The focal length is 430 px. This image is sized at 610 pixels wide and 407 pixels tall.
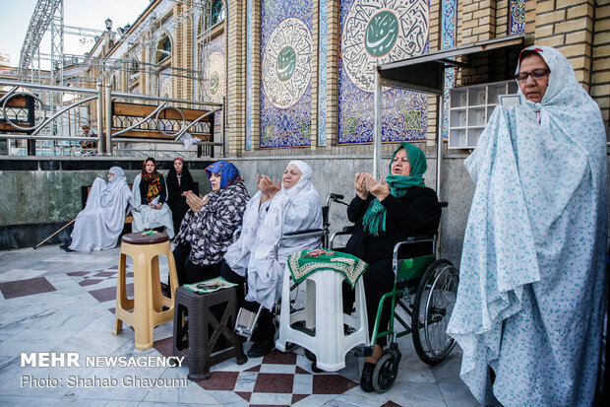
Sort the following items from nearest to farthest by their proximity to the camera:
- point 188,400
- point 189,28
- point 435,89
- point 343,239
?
point 188,400 → point 435,89 → point 343,239 → point 189,28

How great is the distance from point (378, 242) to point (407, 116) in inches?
104

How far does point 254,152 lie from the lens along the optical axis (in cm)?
800

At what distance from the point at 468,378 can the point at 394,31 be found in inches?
168

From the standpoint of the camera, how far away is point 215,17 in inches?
396

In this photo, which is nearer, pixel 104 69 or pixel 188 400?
pixel 188 400

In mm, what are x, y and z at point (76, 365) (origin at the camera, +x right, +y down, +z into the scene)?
(-1497, 1056, 2844)

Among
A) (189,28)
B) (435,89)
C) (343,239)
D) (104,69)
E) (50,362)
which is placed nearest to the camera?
(50,362)

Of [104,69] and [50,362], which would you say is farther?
[104,69]

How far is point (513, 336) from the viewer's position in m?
2.12

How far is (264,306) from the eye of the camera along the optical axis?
9.70ft

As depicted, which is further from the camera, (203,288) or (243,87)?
(243,87)

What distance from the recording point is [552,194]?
2.09 metres

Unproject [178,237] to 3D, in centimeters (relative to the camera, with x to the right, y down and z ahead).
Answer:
(-109, 29, 374)

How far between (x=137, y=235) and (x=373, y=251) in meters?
1.78

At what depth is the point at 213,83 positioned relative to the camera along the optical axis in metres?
10.1

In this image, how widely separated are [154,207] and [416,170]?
4.82m

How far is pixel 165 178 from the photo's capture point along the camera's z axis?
24.2 ft

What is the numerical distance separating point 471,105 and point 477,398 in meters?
2.81

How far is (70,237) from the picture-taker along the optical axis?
684cm

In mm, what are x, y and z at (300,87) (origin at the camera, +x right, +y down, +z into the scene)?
(-70, -1833, 6863)

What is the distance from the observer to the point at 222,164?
362cm

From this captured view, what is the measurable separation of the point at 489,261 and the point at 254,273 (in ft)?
5.03
